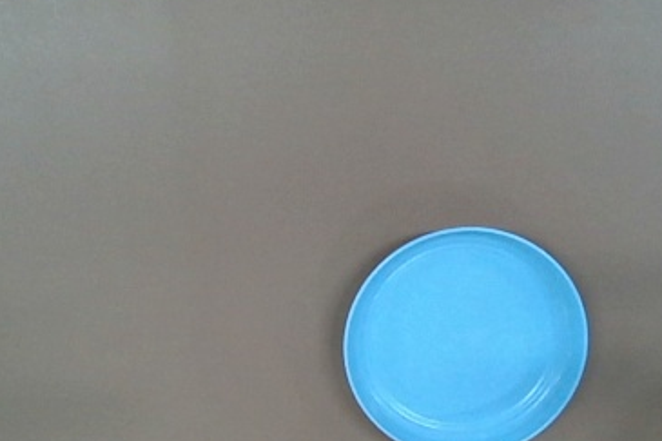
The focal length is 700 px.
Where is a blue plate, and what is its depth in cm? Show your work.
Position in the image: (468, 323)
Edge pixels: (345, 343), (586, 343)
Span in the image = 586 - 345 = 241 px
Physical span ≈ 19.9 cm
Distance = focal length * physical span / span in the image = 700 * 19.9 / 241 = 57.8 cm
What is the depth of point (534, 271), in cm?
56.9
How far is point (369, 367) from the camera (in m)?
0.589
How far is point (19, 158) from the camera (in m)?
0.559
